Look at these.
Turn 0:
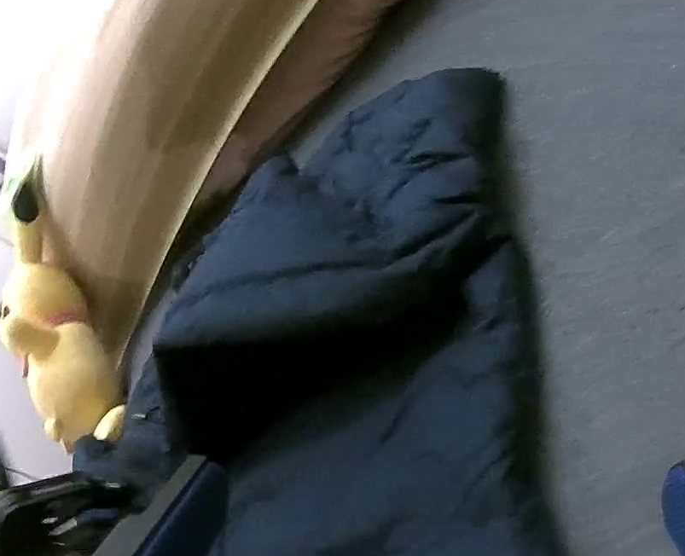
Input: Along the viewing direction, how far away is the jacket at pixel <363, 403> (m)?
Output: The depth is 0.237 m.
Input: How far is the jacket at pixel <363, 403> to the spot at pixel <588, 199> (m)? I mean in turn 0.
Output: Looks like 0.135 m.
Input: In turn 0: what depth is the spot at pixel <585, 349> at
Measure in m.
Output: It's roughly 0.169 m from the lens.
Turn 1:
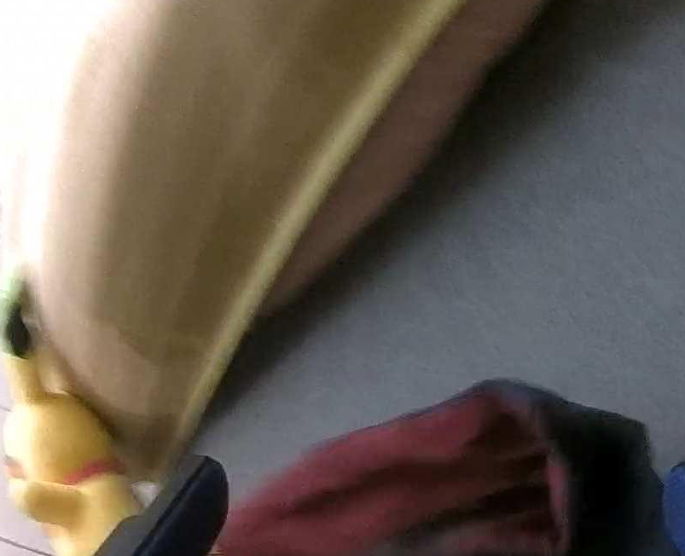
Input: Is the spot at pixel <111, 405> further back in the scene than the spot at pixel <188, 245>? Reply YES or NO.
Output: YES
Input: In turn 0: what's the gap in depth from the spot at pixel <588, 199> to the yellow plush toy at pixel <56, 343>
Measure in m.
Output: Close to 0.477 m.
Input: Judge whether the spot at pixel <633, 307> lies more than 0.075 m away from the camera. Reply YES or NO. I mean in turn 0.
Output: YES
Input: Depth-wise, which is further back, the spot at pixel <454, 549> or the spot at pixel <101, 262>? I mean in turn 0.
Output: I think the spot at pixel <101, 262>.
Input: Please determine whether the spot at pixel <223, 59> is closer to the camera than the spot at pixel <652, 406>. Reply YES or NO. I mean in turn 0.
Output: NO
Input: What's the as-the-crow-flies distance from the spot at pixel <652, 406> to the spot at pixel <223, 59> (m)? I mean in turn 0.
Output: The distance is about 0.569 m.
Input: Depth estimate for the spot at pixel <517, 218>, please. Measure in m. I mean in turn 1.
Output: Roughly 0.332 m from the viewpoint.
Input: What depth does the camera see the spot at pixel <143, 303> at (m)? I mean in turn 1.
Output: Close to 0.511 m.
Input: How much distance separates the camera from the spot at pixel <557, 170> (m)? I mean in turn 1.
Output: Somewhere near 0.317 m.
